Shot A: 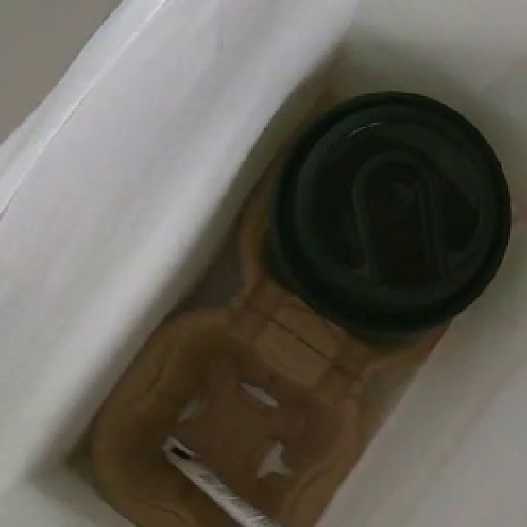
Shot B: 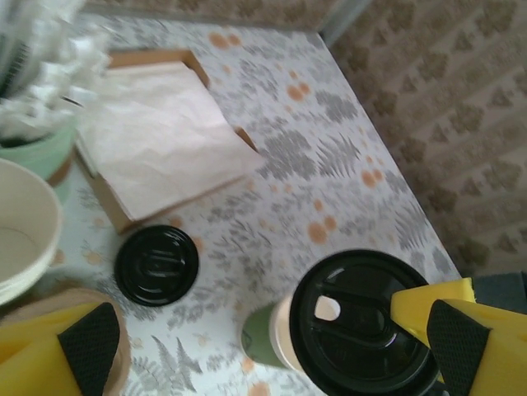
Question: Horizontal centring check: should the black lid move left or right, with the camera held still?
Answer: right

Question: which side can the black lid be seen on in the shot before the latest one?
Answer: right

